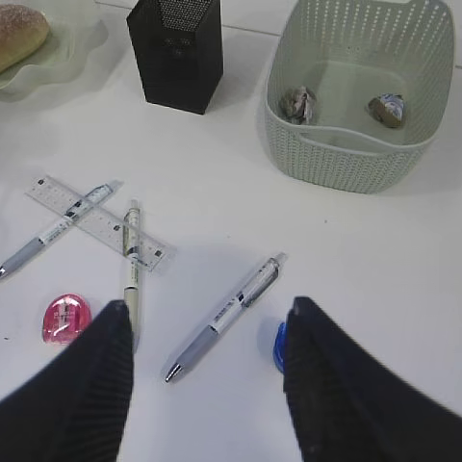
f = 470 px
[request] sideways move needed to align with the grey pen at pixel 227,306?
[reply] right: 0.023 metres
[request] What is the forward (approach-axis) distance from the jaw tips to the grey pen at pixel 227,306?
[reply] about 0.234 metres
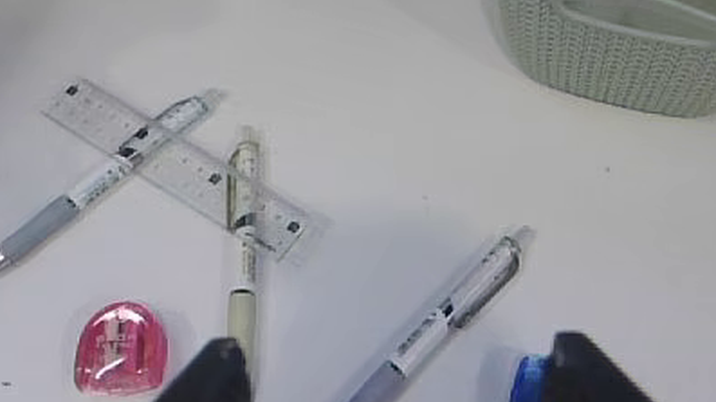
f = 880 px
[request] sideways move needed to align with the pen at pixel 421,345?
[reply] right: 0.019 metres
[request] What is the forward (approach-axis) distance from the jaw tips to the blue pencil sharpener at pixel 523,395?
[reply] about 0.203 metres
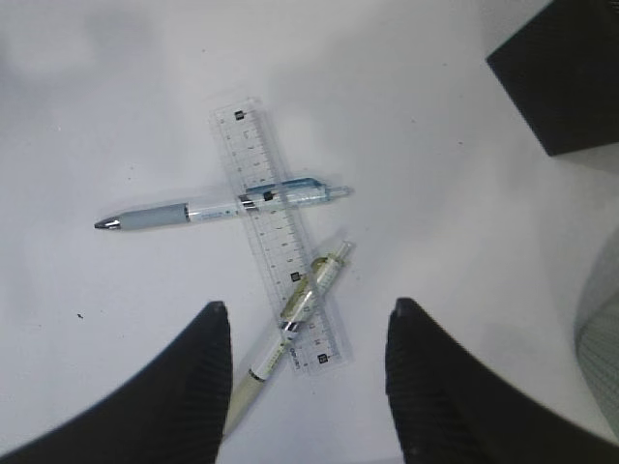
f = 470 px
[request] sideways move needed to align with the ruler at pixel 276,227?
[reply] left: 0.016 metres
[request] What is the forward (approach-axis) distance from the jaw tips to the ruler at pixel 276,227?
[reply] about 0.160 metres
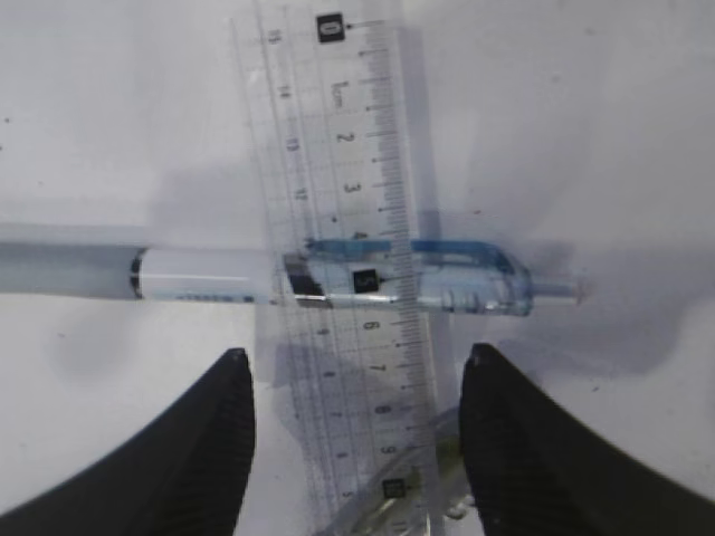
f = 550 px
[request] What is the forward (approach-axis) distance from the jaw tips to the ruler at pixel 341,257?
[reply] about 0.007 metres
